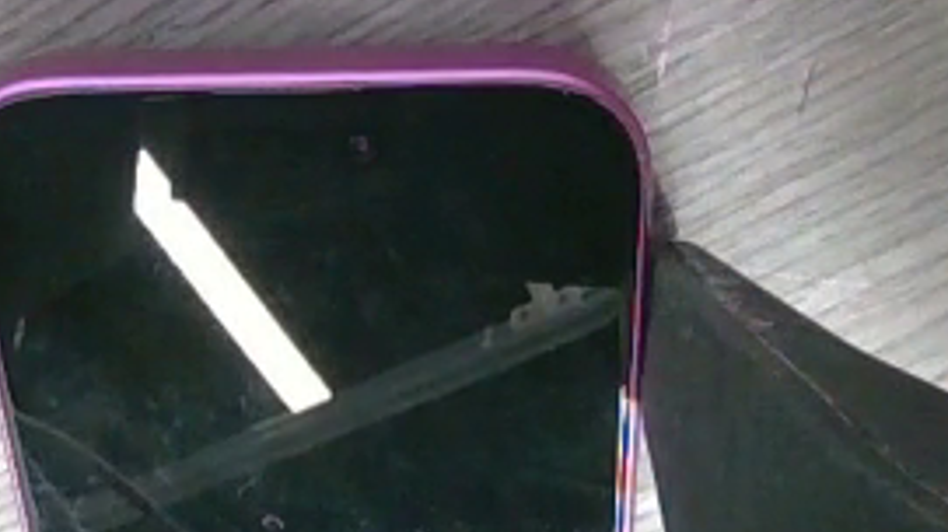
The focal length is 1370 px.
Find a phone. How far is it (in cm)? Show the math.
Position in the image: (309, 302)
Opposite edges: (22, 498), (627, 498)
Apparent span = 627 - 22 = 605 px
Physical span ≈ 7.0 cm
Depth = focal length × physical span / apparent span = 1370 × 7.0 / 605 = 15.9 cm
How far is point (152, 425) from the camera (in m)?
0.154
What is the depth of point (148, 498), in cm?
15.8
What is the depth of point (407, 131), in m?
0.137
